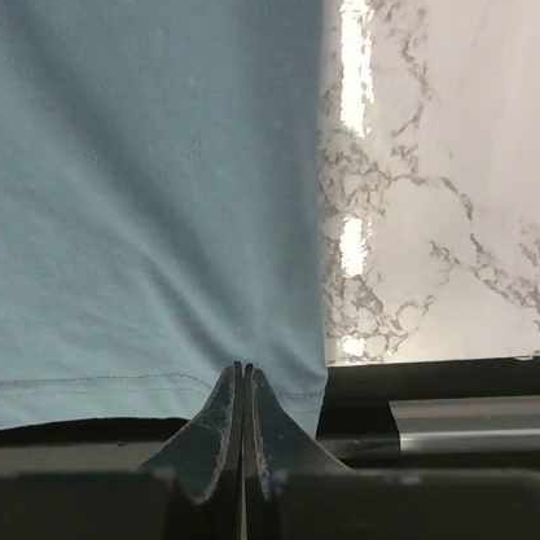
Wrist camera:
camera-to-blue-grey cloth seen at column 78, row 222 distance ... 16 centimetres
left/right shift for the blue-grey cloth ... left 5 centimetres
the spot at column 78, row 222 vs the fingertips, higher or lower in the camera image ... higher
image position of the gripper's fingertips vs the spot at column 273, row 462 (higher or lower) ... higher
